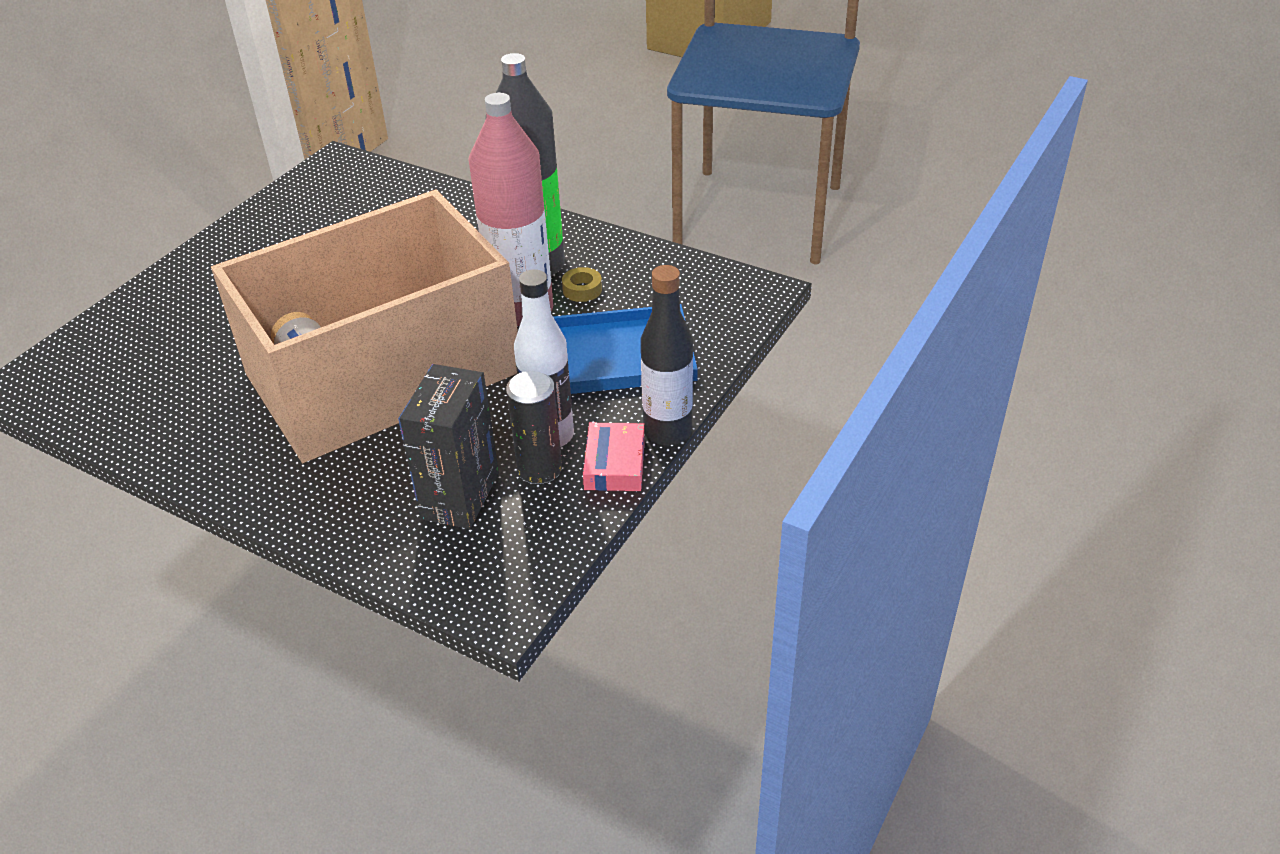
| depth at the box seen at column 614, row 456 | 4.5ft |
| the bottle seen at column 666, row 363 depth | 4.4ft |
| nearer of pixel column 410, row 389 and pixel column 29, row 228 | Pixel column 410, row 389 |
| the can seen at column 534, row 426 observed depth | 4.3ft |
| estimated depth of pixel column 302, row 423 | 4.6ft |
